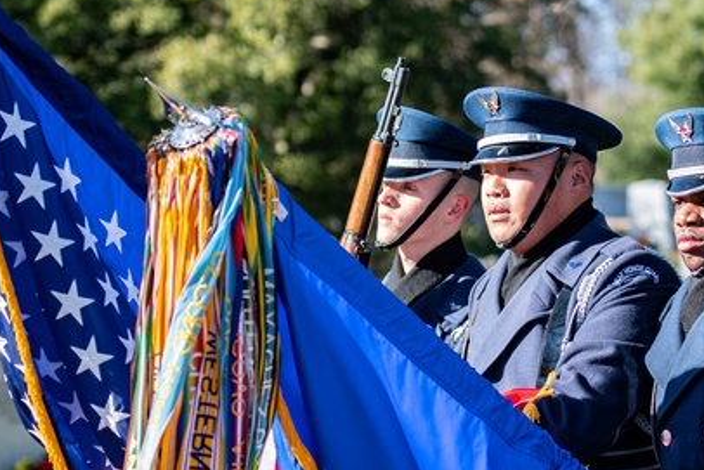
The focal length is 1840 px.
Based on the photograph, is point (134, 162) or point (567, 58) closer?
point (134, 162)

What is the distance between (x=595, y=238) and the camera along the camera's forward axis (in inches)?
188

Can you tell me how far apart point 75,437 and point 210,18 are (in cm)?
2312

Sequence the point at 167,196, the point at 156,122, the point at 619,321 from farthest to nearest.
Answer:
the point at 156,122
the point at 619,321
the point at 167,196

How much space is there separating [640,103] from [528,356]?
4213 cm

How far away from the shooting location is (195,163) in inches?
145

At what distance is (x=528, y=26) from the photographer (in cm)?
4051

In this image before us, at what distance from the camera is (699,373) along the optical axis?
13.8 ft

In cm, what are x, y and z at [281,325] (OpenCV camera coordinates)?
(-15, 19, 397)

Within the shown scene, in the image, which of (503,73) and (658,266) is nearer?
(658,266)

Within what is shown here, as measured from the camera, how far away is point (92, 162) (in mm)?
4550

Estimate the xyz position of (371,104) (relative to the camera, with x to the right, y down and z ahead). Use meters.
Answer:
(0.29, -1.86, 26.55)

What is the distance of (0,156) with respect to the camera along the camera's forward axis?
444 cm

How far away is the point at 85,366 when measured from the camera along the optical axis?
455 cm

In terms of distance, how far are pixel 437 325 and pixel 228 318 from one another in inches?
74.0

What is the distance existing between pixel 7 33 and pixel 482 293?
1.50m

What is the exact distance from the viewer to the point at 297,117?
26.5 meters

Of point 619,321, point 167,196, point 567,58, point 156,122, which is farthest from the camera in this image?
point 567,58

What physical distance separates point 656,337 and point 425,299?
3.85 feet

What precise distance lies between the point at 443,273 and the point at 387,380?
160cm

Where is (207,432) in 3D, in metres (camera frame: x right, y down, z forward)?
(-0.28, 0.38, 3.56)

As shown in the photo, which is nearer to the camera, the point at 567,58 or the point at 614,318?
the point at 614,318

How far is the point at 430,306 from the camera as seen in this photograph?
217 inches
